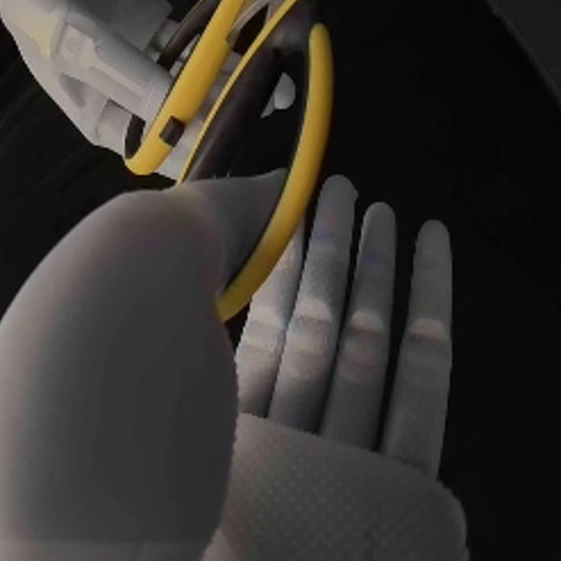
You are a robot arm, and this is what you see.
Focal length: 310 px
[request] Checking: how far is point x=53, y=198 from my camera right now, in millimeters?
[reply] 575 mm
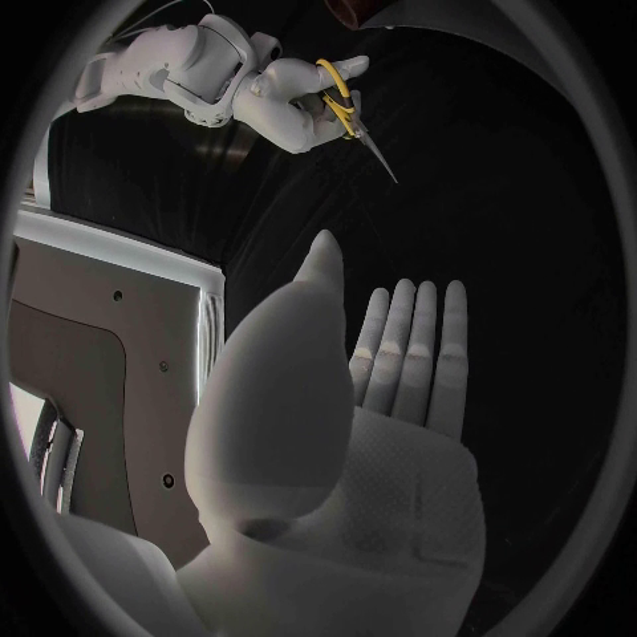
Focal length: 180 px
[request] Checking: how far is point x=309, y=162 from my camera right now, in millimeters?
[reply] 776 mm
